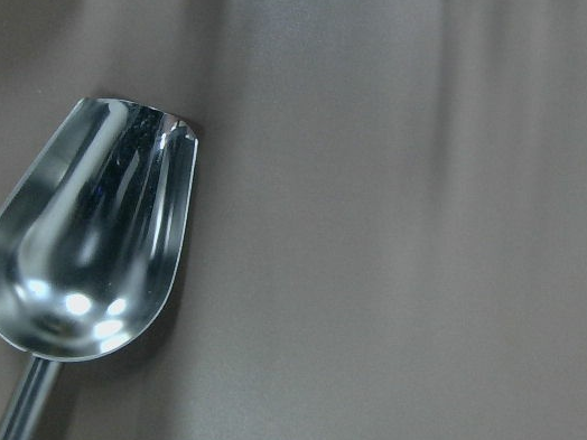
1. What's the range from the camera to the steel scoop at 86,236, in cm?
29.1 centimeters
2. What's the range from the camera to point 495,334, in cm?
33.1 centimeters
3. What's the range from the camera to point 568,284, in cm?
33.4 centimeters
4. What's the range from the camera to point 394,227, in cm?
32.7 centimeters
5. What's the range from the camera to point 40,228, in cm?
28.5 centimeters
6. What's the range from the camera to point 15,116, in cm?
31.3 centimeters
